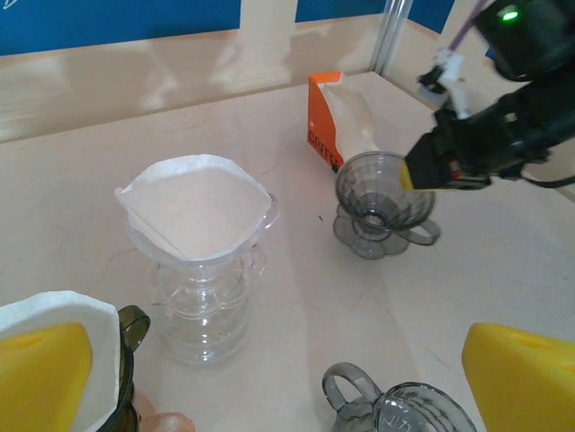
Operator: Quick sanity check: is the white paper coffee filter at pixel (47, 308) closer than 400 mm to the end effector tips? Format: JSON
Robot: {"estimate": true}
